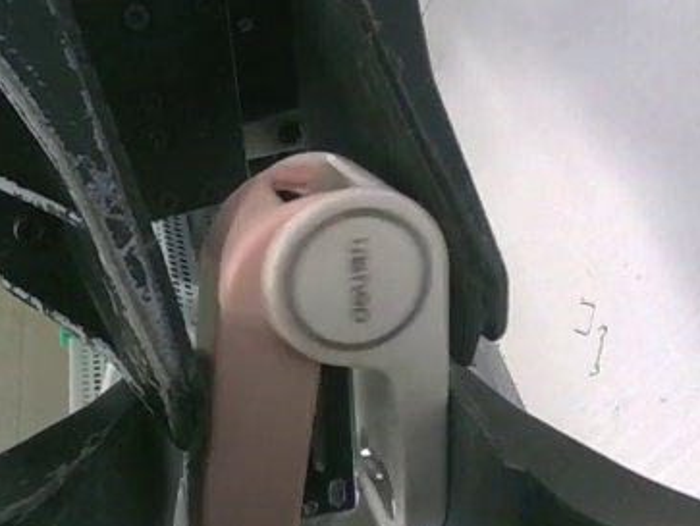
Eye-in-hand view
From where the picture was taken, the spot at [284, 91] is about 0.167 m away.
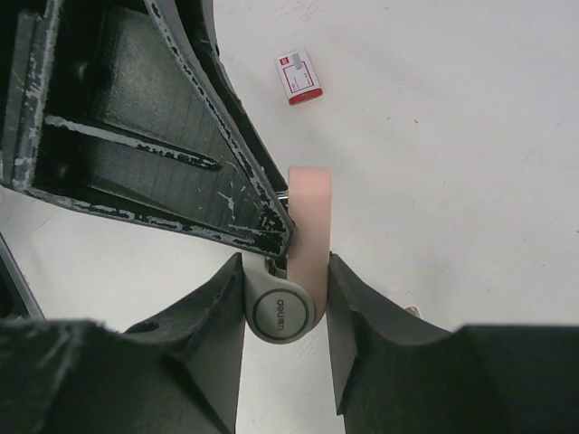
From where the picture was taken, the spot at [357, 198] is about 0.338 m away.
